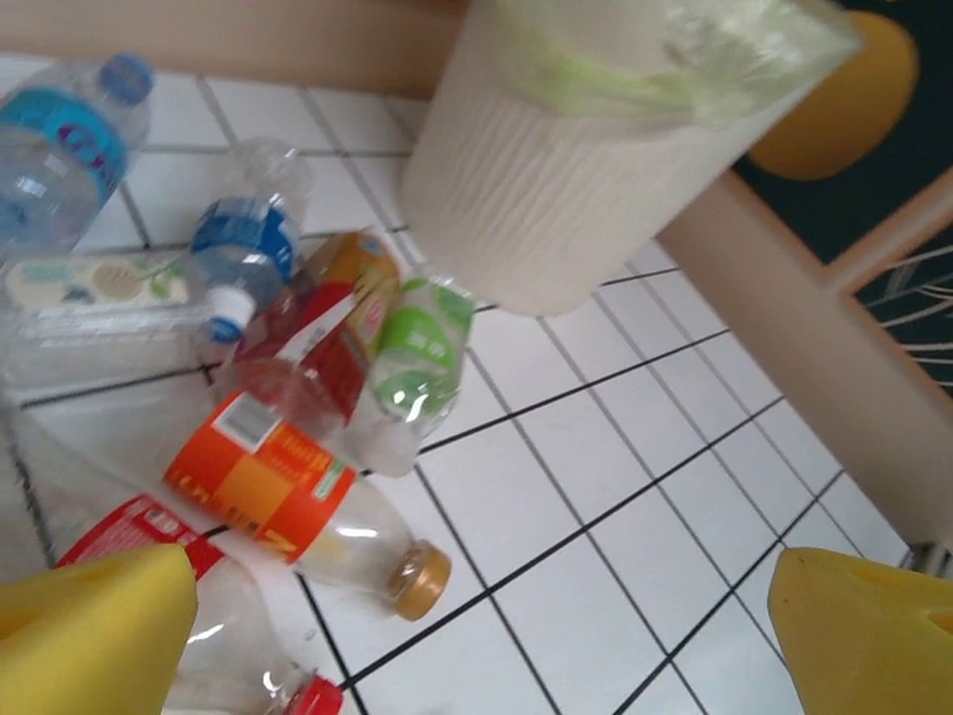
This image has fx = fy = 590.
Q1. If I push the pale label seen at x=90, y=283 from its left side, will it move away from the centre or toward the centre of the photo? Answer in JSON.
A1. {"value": "toward the centre"}

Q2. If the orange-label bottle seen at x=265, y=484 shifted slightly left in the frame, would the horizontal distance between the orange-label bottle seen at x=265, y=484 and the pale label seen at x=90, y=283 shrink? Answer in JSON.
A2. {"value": "yes"}

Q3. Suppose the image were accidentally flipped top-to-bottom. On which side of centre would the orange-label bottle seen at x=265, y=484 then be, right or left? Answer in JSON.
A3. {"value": "left"}

